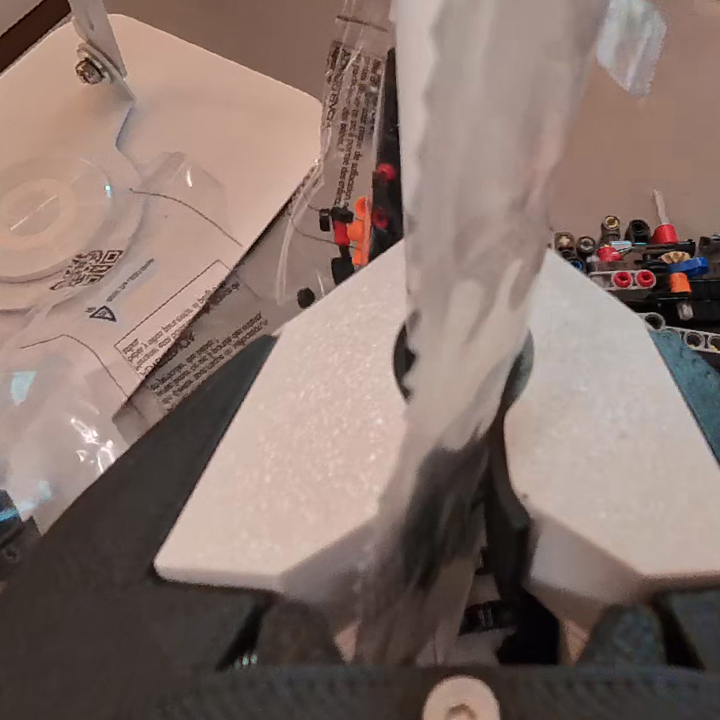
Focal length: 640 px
For the log: distance between the surface at (x=152, y=678) and the surface at (x=88, y=363) (inches)? Leave out the unit.
8.7
please estimate depth for the surface at (x=145, y=124)
Answer in inches. Leave out the unit.
12.1
Of the two, the surface at (x=537, y=367) and the surface at (x=148, y=308), which one is farther back?
surface at (x=148, y=308)
How far would I have to move to get from the surface at (x=148, y=308) to the surface at (x=537, y=367) in a straight line (inches)? Leave out the unit.
8.4
Guess how far the surface at (x=152, y=678) is from the lens. Answer in inches. Leave out the unit.
2.5
Range to the surface at (x=298, y=503) (inches)? Leave out the unit.
2.9
